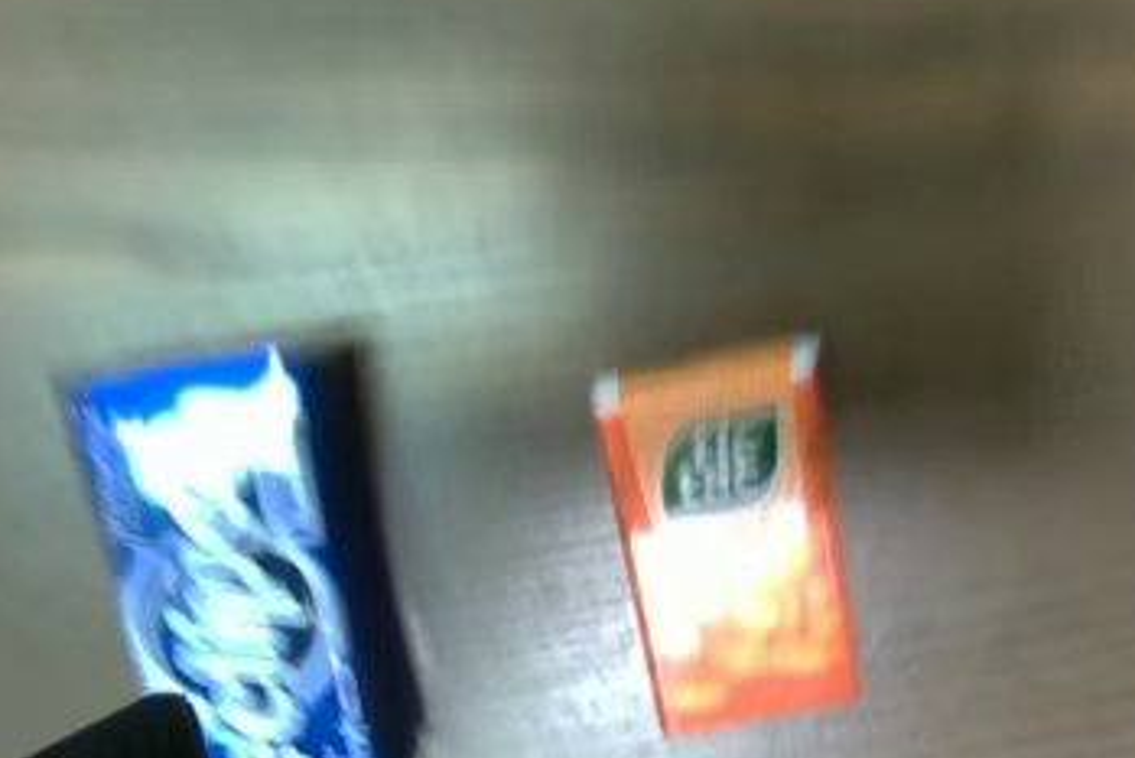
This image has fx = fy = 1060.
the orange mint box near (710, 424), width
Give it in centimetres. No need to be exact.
The orange mint box near (710, 424): about 4cm.
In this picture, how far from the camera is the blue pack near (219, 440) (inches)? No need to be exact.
It's roughly 7in from the lens.
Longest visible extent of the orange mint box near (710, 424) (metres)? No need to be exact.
About 0.07m.
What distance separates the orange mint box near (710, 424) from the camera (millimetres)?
The depth is 183mm.
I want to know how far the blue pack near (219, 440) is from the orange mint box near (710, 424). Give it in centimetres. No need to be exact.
Around 8cm.
